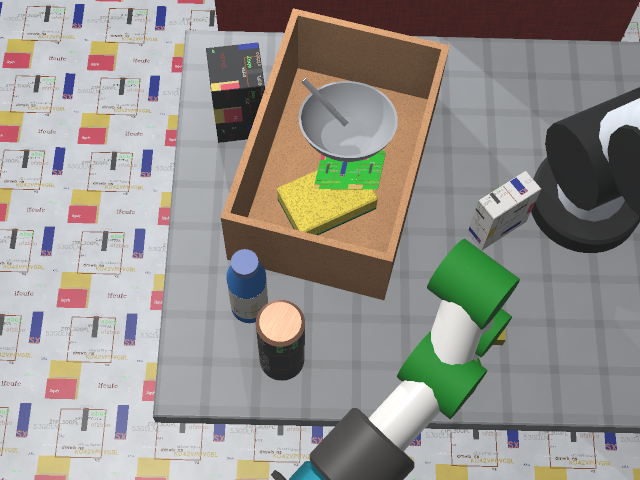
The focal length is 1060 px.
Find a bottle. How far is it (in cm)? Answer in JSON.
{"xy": [246, 285], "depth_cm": 117.2}
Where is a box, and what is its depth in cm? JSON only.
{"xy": [503, 210], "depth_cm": 123.5}
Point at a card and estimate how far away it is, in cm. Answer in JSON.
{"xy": [350, 173], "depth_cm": 129.7}
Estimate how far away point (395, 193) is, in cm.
134.2
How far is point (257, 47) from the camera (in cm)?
128.5
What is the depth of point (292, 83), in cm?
140.5
